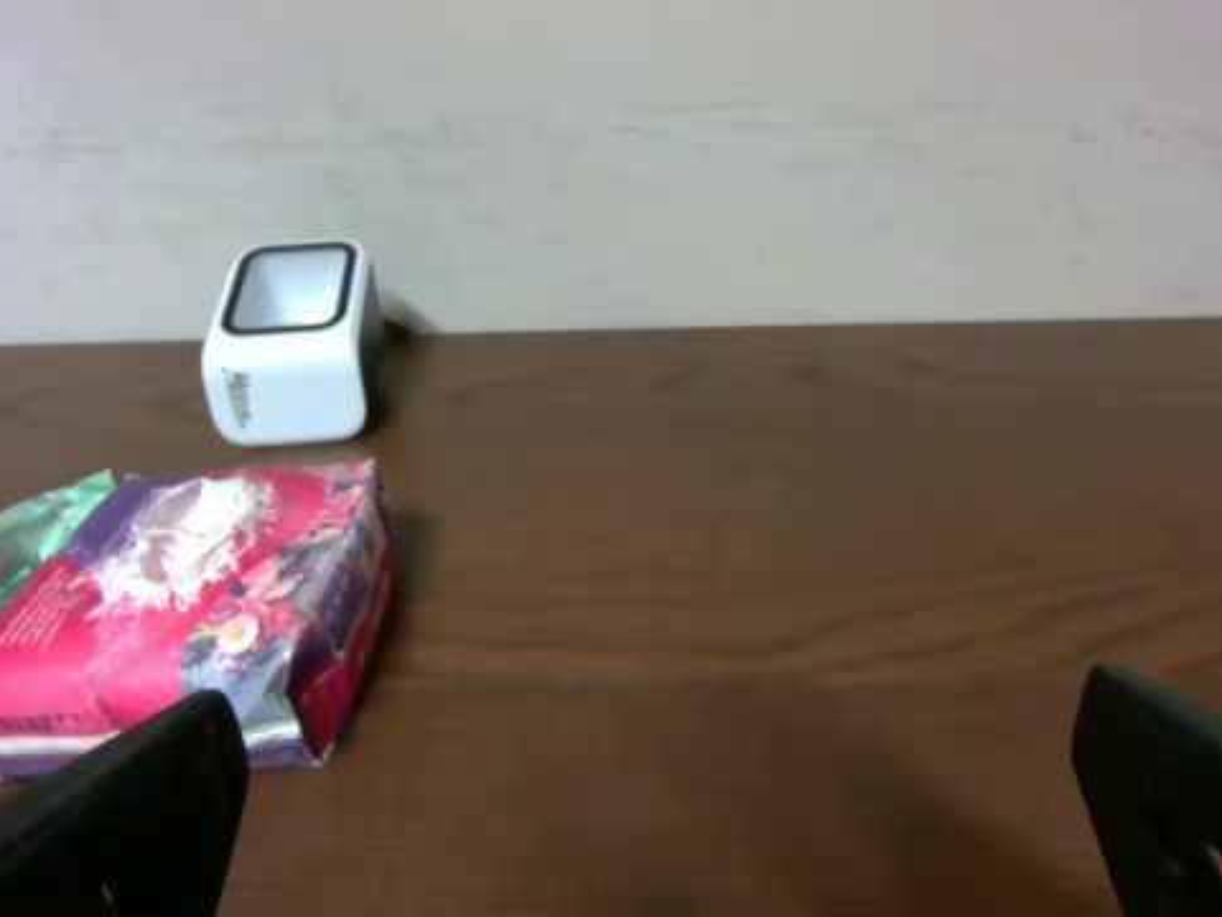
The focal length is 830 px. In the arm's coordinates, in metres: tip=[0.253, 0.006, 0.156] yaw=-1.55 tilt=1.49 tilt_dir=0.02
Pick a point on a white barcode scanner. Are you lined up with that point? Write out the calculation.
White barcode scanner: pixel (283, 342)
Spot straight below the gripper: below the image
Error right in the image ≈ -0.205 m
Error up in the image ≈ 0.365 m
Image right, in the arm's axes = (cos(yaw), sin(yaw)) = (cos(-1.55), sin(-1.55)) = (0.021, -1.000)
Image up, in the arm's axes = (-sin(yaw), cos(yaw)) = (1.000, 0.021)
Move = error right × image right + error up × image up = -0.205 × (0.021, -1.000) + 0.365 × (1.000, 0.021) = (0.361, 0.213) m
New position = tip + move = (0.253, 0.006) + (0.361, 0.213) = (0.614, 0.219) m
Distance to move = √(0.361² + 0.213²) = 0.419 m
Lined up (within 0.02 m)? 0.419 ≥ 0.02, so no
